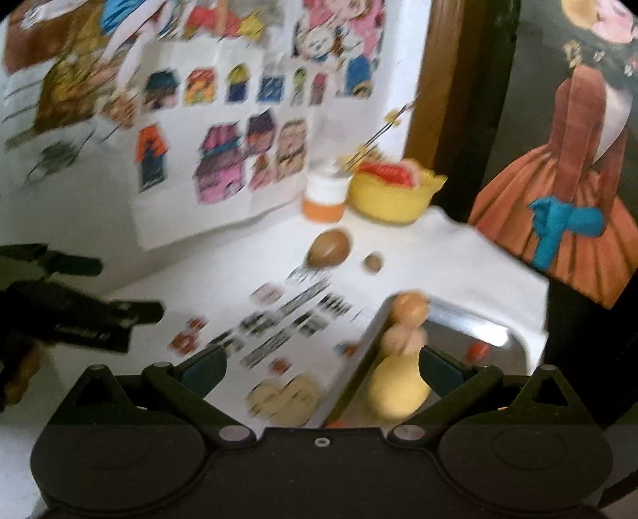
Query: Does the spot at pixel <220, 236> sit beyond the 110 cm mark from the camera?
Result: No.
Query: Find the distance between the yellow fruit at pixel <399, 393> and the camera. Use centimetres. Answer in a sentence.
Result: Along the camera's viewing axis, the yellow fruit at pixel <399, 393> is 23.5 cm out.
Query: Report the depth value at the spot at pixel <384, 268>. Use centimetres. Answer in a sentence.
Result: The estimated depth of the spot at pixel <384, 268> from the camera is 46.5 cm.
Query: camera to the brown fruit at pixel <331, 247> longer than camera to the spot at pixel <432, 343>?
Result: Yes.
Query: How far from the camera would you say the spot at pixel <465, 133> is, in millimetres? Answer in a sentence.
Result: The spot at pixel <465, 133> sits 726 mm from the camera.
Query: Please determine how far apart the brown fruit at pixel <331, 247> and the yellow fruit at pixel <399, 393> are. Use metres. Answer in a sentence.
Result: The estimated distance from the yellow fruit at pixel <399, 393> to the brown fruit at pixel <331, 247> is 0.237 m.
